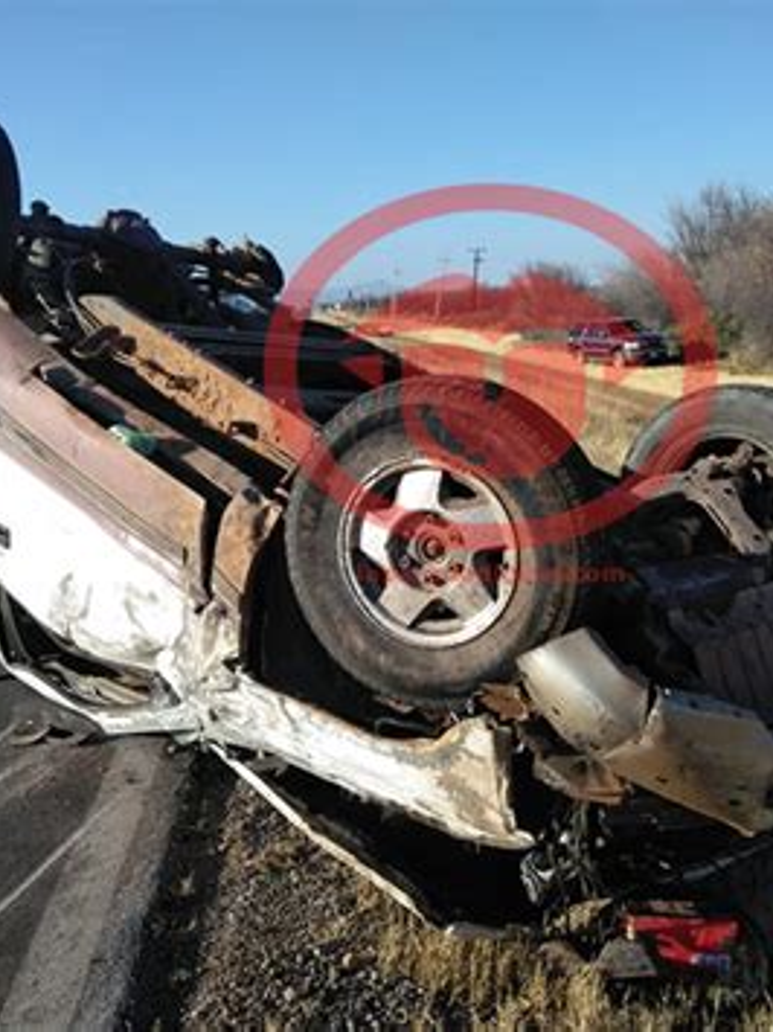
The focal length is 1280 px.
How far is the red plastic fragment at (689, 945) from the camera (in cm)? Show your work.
Opposite edges: (626, 933), (739, 939)
Physical size ~ 27.7 cm
Apparent size = sqrt((739 - 626)**2 + (939 - 933)**2) = 113 px
Distance = focal length * physical size / apparent size = 1280 * 27.7 / 113 = 313.8 cm
